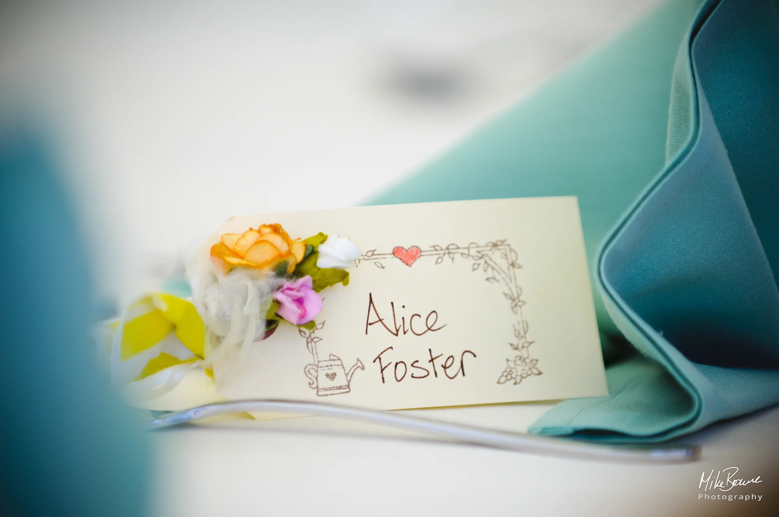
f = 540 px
Seen from the camera, the small bouquet at (223, 307) lies at a depth of twelve centimetres.
The spot at pixel (151, 320) is at a depth of twelve centimetres.
Comparing how far the orange paper rose at (258, 250) and the spot at pixel (650, 153) are from the camera, the farther is the spot at pixel (650, 153).
From the spot at pixel (259, 371) to the small bouquet at (223, 307) it is two centimetres.
A string stretched from the cream place card at (420, 309) to the spot at pixel (544, 314) would measure three centimetres.
In this image, the depth of the cream place card at (420, 309) is roughly thirteen centimetres.
A string stretched from the spot at pixel (650, 153) to the orange paper rose at (258, 250) would measure twelve centimetres.
The z-distance from the camera to the spot at pixel (259, 371) is thirteen centimetres.
